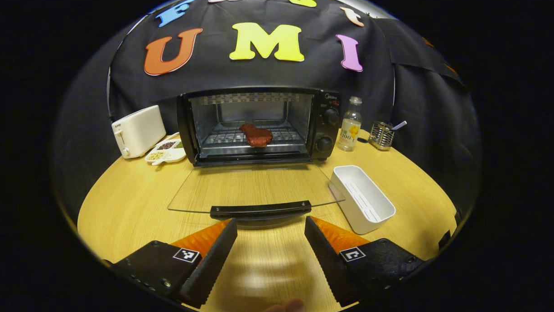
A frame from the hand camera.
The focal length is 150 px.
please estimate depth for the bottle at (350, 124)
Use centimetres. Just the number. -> 35.5
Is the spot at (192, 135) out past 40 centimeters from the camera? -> No
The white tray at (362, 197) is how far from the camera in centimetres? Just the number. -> 22.8
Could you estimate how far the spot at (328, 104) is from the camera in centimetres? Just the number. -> 25.3
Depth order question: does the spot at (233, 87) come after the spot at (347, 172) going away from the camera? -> No
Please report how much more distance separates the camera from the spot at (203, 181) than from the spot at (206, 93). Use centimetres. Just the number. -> 5.6
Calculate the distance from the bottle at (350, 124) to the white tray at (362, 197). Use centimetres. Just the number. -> 23.0
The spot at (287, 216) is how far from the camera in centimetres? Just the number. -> 17.6
